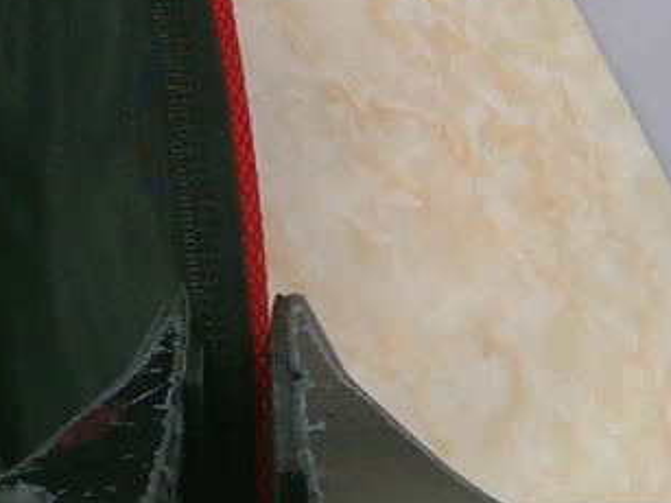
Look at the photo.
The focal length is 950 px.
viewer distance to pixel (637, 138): 55.5 cm
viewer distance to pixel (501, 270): 50.0 cm
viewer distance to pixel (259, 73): 47.0 cm
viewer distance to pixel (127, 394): 10.1 cm
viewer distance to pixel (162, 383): 10.4 cm
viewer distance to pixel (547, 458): 48.6 cm
